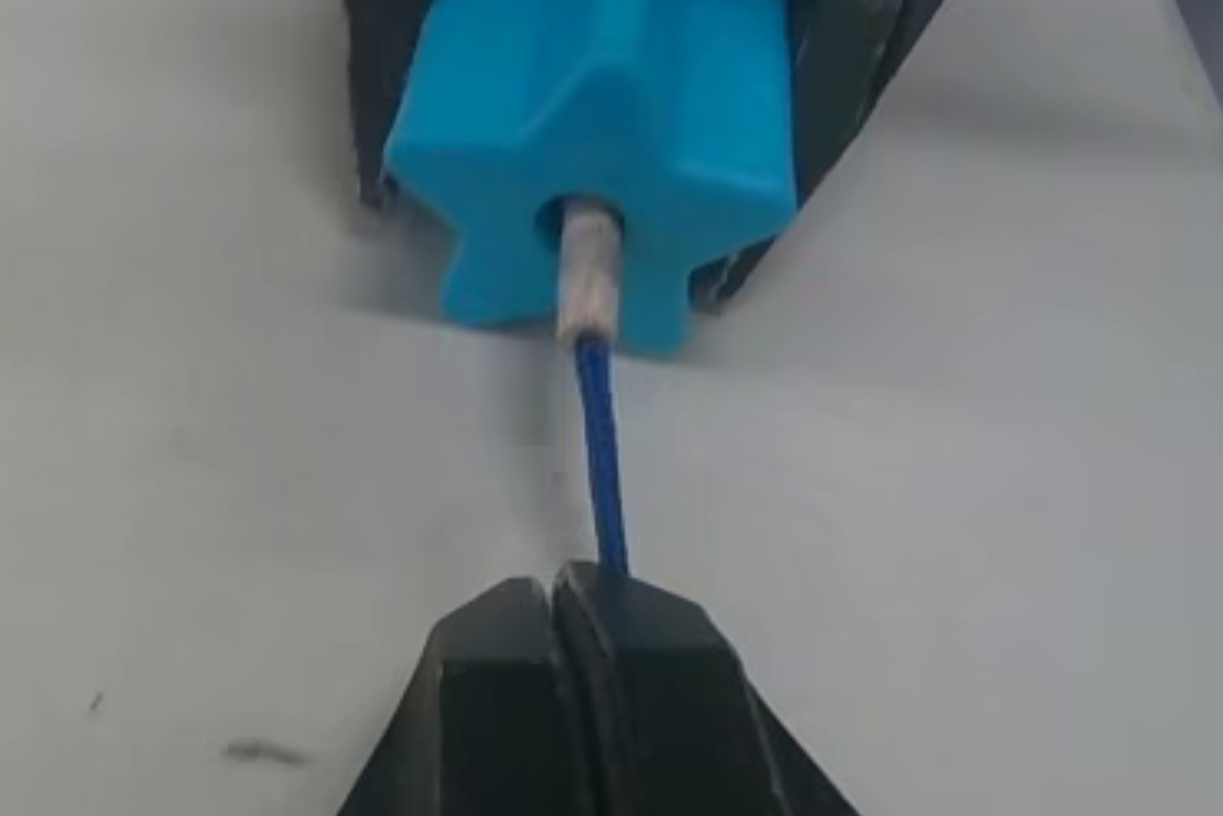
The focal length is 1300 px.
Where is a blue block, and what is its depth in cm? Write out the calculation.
Location: (590, 67)
Endpoints: (413, 69), (788, 127)
Span in the image = sqrt((788 - 413)^2 + (127 - 69)^2) = 379 px
True span ≈ 3.1 cm
Distance = focal length * true span / span in the image = 1300 * 3.1 / 379 = 10.6 cm
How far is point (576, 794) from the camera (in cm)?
6.7
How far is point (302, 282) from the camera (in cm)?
12.5
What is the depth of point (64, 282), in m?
0.122
